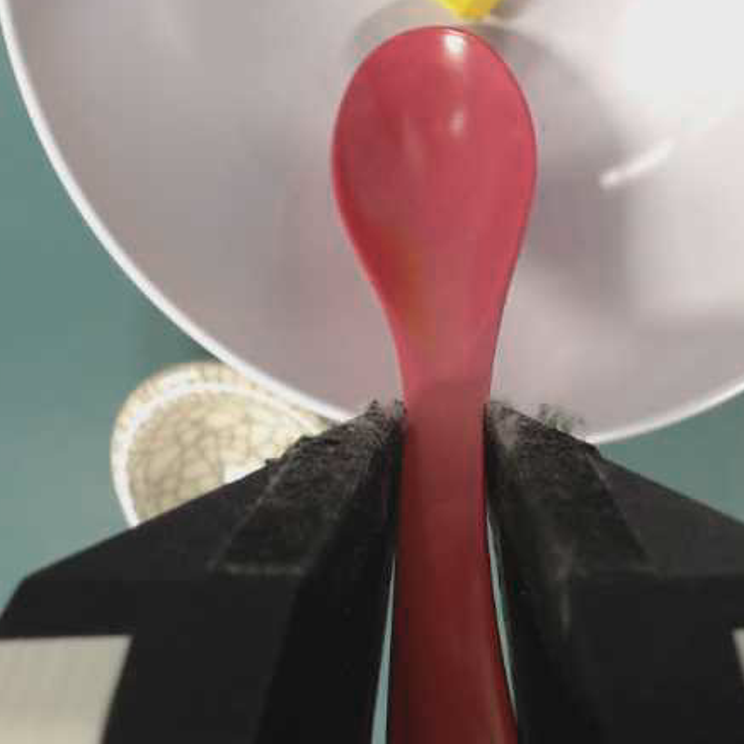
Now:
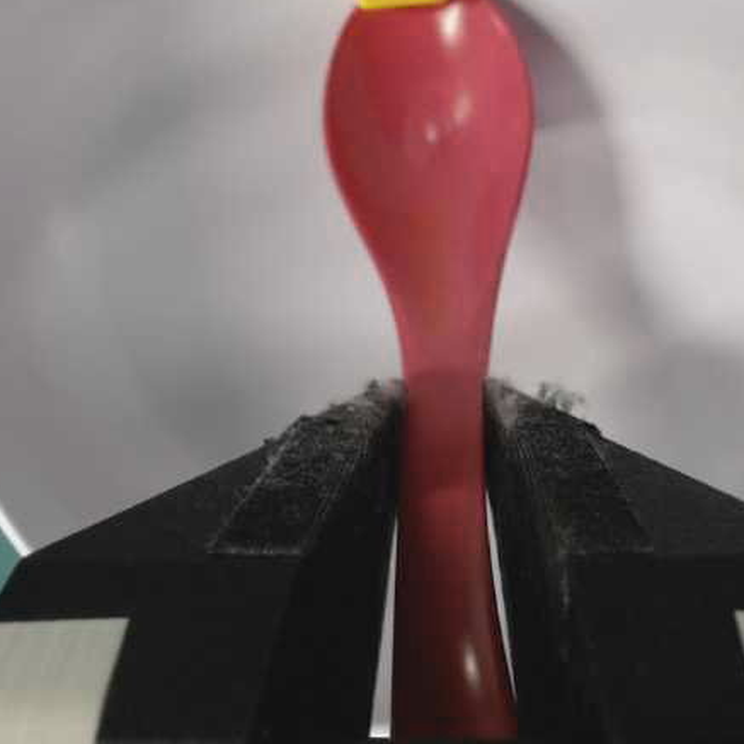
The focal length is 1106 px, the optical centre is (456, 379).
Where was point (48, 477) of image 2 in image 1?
[113, 136]
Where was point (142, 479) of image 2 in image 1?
[204, 140]
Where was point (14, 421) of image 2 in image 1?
[78, 71]
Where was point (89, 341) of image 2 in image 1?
out of view
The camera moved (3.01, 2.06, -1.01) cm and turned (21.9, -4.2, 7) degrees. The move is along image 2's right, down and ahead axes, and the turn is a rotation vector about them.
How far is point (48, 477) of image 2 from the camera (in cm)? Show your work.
Same point in image 1: (113, 136)
Lens distortion: small
With the camera's turn undone = (113, 136) rotated by (-21.9, 4.2, -7) degrees = (201, 602)
Shift in x = 201 - 48 = 153 px
Pixels from centre = 201 - 456 = -255 px
Depth = (focal length * move right - pixels from centre * move ahead) / shift = (1106 * 3.01 - (-255) * (-1.01)) / 153 = (3329.06 - 257.55) / 153 = 3071.51 / 153 = 20.1 cm
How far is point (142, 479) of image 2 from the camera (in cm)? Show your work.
Same point in image 1: (204, 140)
Lens distortion: small
With the camera's turn undone = (204, 140) rotated by (-21.9, 4.2, -7) degrees = (289, 595)
Shift in x = 289 - 142 = 147 px
Pixels from centre = 289 - 456 = -167 px
Depth = (focal length * move right - pixels from centre * move ahead) / shift = (1106 * 3.01 - (-167) * (-1.01)) / 147 = (3329.06 - 168.67) / 147 = 3160.39 / 147 = 21.5 cm
